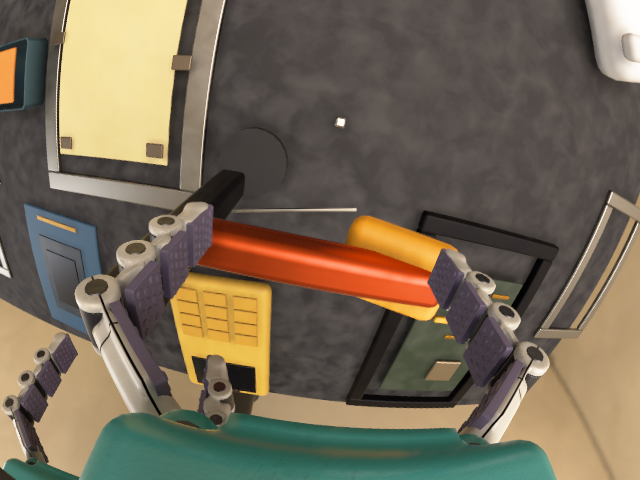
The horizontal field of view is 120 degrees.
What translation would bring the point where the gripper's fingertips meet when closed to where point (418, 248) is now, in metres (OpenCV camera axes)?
(0.059, 0.002, 0.038)

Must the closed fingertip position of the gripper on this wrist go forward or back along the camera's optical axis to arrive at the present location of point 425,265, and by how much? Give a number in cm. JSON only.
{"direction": "forward", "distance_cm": 3.8}

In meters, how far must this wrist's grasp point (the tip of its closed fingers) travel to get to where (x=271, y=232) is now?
0.05

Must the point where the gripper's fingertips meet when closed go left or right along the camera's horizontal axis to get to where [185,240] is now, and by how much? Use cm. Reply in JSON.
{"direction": "left", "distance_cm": 5.7}

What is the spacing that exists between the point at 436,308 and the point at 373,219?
3.04 inches

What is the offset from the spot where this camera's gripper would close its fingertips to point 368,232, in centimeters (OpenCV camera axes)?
(2.8, -0.8, 4.5)

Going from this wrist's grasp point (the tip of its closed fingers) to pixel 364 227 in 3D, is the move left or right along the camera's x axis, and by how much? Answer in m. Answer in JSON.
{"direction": "right", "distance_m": 0.025}

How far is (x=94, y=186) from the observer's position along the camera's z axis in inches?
15.39

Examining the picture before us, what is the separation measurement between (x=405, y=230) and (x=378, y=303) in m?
0.06

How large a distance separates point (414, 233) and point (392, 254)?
0.02 meters

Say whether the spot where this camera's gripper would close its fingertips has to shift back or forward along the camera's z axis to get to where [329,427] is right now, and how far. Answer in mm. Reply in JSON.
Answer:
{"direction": "back", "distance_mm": 104}

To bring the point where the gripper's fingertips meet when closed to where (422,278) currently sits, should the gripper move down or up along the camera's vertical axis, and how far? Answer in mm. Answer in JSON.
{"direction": "down", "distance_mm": 21}

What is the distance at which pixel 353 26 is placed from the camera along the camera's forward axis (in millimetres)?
305

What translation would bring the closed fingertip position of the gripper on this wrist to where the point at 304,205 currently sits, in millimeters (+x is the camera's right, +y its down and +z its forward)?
(-25, -50, 265)

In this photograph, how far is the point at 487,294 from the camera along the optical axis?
118mm

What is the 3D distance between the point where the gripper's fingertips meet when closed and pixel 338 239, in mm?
289

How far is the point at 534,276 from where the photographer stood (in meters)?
0.44

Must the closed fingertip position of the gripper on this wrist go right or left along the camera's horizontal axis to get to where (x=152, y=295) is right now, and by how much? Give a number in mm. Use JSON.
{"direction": "left", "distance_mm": 59}

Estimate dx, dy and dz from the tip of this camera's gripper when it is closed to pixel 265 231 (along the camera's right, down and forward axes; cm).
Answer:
(-3.8, -0.8, 3.8)

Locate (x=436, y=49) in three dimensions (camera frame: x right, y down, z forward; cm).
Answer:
(14.7, -24.0, 31.2)
